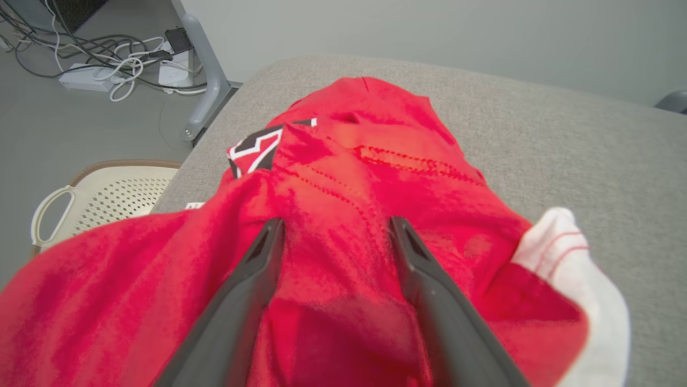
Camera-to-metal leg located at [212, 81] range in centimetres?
Roughly 69.5 cm.
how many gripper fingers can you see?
Two gripper fingers are visible.
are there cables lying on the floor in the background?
Yes, there's a tangle of cables on the floor.
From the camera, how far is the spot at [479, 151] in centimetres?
I'd say 21.5 cm.
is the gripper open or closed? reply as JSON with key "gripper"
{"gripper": "open"}
